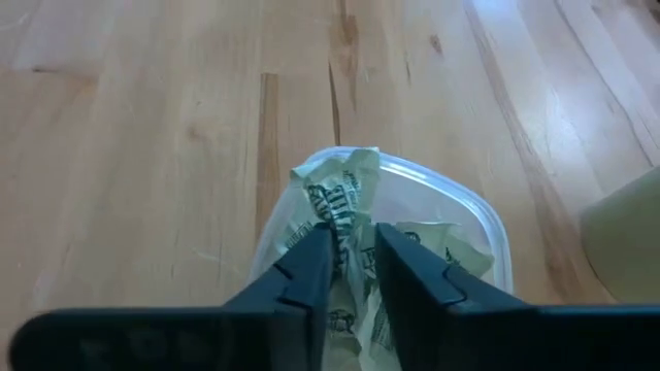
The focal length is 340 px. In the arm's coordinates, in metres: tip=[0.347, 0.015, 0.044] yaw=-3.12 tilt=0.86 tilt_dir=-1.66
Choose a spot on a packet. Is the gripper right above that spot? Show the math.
Packet: pixel (335, 201)
Going straight down, the gripper lands at: (360, 240)
Gap right in the picture ≈ -0.009 m
Gap up in the picture ≈ 0.011 m
Picture right, in the arm's axes = (cos(yaw), sin(yaw)) = (cos(-3.12), sin(-3.12)) = (-1.000, -0.022)
Picture up, in the arm's axes = (-sin(yaw), cos(yaw)) = (0.022, -1.000)
Move = gap right * picture right + gap up * picture up = -0.009 * (-1.000, -0.022) + 0.011 * (0.022, -1.000) = (0.009, -0.011) m
New position = tip + move = (0.347, 0.015) + (0.009, -0.011) = (0.356, 0.004) m
Length of the move = sqrt(0.009^2 + (-0.011)^2) = 0.014 m
Lined up (within 0.02 m)? 0.014 < 0.02, so yes
